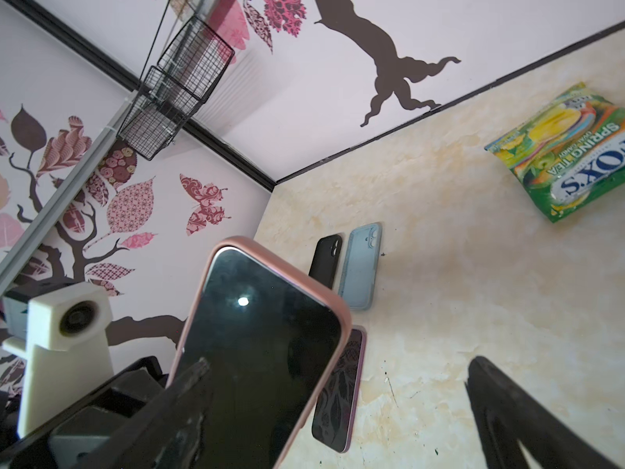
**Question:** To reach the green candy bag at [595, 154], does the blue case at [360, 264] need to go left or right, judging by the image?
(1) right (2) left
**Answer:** 1

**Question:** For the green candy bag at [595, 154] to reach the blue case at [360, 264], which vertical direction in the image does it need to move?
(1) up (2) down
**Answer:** 2

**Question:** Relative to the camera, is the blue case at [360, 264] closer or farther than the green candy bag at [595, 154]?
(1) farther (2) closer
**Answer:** 1

